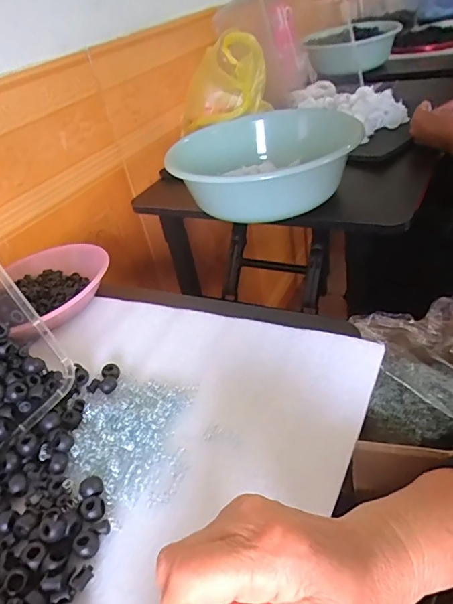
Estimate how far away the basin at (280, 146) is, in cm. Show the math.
Edge pixels: (164, 169), (364, 132)
True span ~ 32.0 cm
Span in the image = sqrt((364 - 164)**2 + (169 - 132)**2) = 203 px
Focal length ~ 450 px
Depth = focal length * true span / span in the image = 450 * 32.0 / 203 = 70.9 cm
